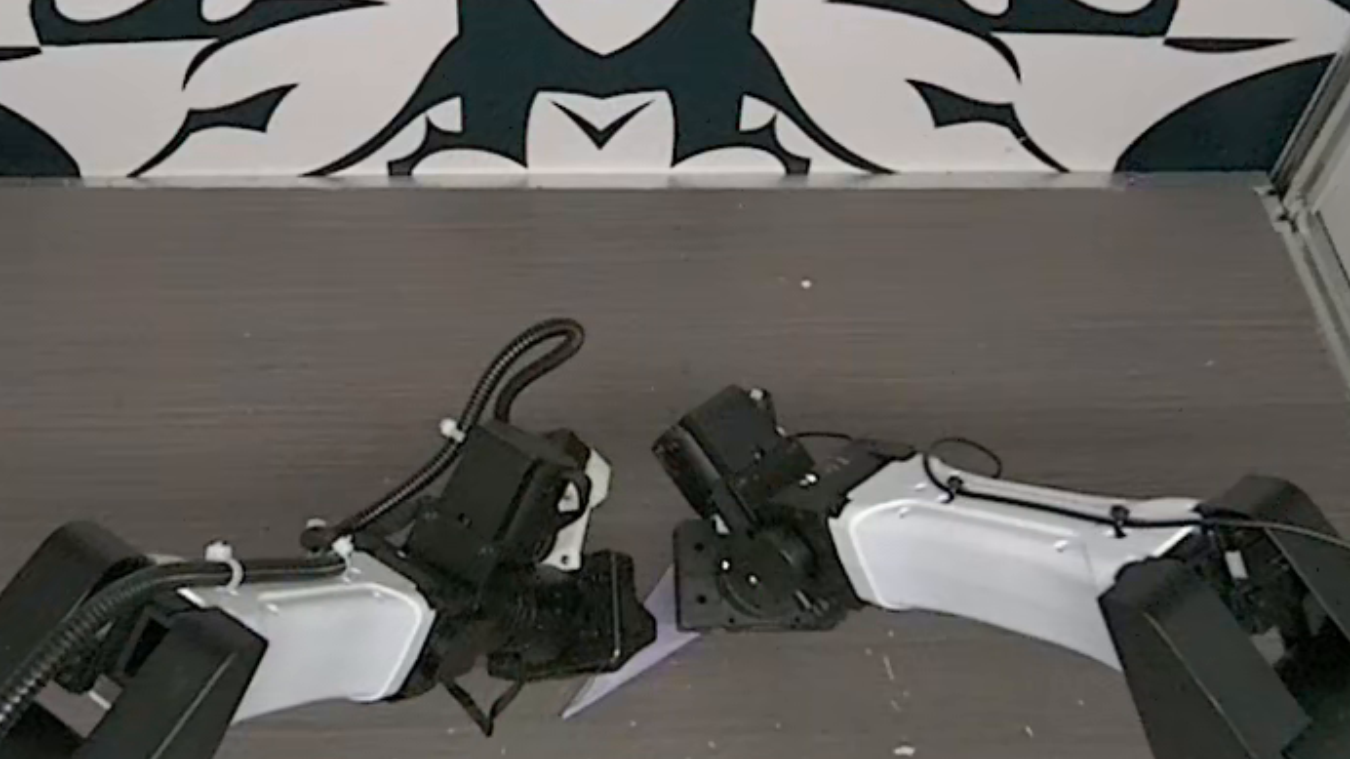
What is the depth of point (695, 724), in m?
0.94
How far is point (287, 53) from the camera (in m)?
1.19
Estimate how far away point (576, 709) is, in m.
0.94
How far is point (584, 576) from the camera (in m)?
0.87
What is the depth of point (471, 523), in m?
0.78
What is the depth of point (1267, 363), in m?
1.15
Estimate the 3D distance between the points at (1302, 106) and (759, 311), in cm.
49.0
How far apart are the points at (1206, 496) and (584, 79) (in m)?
0.72
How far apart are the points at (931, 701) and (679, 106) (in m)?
0.53
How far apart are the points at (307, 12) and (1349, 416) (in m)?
0.86
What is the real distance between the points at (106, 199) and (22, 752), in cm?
83.4
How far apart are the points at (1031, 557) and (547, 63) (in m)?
0.69
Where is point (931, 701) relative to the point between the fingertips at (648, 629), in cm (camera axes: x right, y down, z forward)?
18.2, 4.6, -0.3
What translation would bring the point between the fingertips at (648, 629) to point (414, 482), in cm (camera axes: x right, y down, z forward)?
-13.8, -11.0, -15.8
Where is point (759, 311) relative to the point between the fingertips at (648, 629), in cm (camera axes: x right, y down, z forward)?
10.9, -21.0, 25.1
